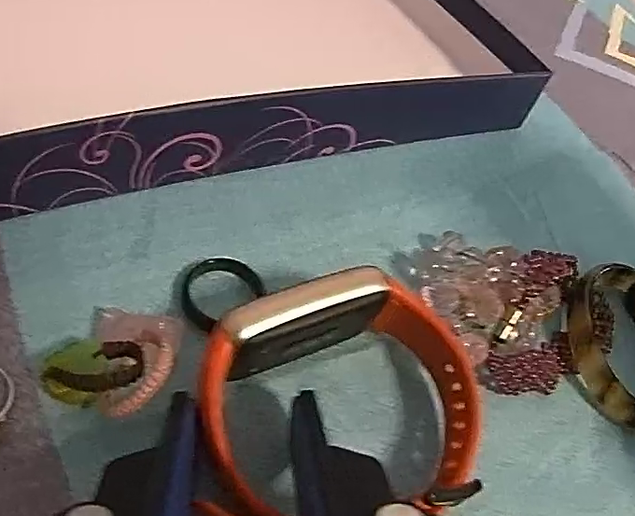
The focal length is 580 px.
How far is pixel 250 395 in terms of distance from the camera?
0.135 metres

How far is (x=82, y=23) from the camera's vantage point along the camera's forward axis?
20.5cm

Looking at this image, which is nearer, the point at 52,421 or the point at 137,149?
the point at 52,421

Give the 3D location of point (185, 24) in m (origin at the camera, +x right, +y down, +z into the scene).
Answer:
(-0.053, -0.098, 0.220)

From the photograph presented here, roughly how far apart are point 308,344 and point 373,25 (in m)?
0.184

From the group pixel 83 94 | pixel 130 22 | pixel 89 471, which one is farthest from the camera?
pixel 130 22

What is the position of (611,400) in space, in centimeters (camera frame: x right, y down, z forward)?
(9.2, 4.3, 15.7)

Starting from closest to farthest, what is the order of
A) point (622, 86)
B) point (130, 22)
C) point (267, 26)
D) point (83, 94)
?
point (83, 94)
point (130, 22)
point (267, 26)
point (622, 86)

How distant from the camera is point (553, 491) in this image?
0.140 meters

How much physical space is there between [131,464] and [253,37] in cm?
18.7

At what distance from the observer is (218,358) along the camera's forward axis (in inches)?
4.53

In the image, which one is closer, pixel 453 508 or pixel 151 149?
pixel 453 508

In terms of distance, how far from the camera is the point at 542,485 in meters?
0.140

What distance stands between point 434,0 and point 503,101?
83 mm

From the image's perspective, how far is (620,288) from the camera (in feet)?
0.628

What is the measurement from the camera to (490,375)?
0.500 feet

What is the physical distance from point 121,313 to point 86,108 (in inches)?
3.32

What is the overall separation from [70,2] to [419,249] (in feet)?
0.578

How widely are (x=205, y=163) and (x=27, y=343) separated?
0.074 m

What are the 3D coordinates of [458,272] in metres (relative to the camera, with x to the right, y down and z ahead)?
(0.040, 0.004, 0.161)

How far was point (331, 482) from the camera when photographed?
89 mm

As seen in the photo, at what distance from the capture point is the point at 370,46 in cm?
24.8

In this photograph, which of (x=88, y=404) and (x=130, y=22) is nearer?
(x=88, y=404)
